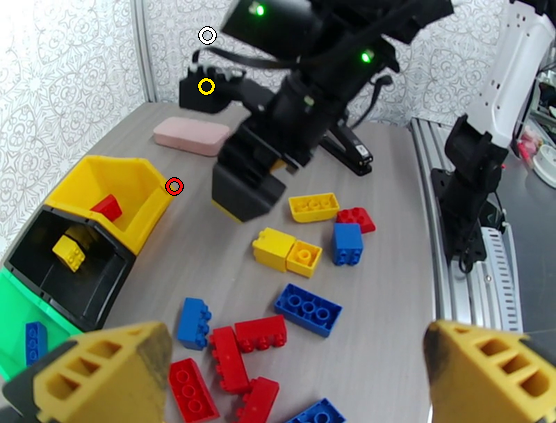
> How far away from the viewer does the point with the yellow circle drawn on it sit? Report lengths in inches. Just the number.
9.3
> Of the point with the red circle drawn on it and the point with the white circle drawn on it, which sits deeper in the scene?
point with the white circle drawn on it
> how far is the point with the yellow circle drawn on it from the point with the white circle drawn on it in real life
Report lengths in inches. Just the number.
20.3
